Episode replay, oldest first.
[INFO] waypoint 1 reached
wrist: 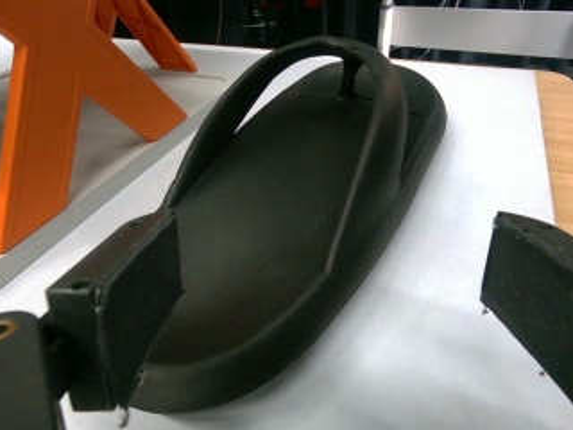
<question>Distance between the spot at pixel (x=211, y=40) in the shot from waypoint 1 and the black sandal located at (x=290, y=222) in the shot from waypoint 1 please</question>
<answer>around 129.6 centimetres</answer>
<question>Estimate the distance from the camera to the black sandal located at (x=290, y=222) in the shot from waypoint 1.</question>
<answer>around 17.4 centimetres</answer>
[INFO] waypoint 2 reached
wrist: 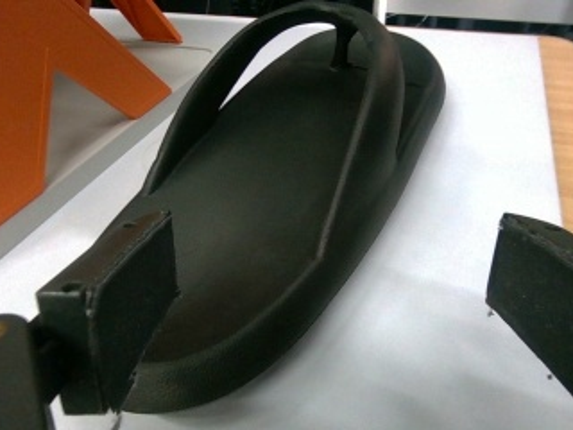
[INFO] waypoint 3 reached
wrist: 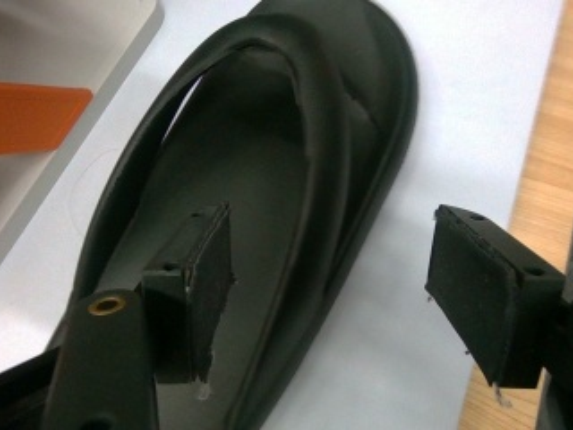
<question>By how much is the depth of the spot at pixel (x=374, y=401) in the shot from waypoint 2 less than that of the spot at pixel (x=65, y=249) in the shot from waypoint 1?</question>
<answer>7.4 centimetres</answer>
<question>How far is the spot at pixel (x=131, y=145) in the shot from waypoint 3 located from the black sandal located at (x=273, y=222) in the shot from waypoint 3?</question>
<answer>around 6.9 centimetres</answer>
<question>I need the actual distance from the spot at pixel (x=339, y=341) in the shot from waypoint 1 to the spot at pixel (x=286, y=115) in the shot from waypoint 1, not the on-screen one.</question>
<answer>around 15.7 centimetres</answer>
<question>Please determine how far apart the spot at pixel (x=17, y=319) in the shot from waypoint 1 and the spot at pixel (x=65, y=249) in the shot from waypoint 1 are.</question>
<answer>around 14.6 centimetres</answer>
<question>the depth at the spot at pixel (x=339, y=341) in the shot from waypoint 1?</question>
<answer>around 14.4 centimetres</answer>
